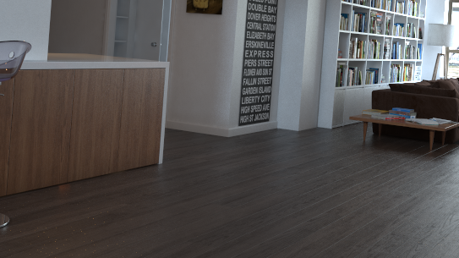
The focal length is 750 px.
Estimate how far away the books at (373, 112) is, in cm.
926.3
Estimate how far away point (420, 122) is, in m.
8.62
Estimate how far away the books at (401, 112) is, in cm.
917.0
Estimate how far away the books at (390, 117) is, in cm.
884.4
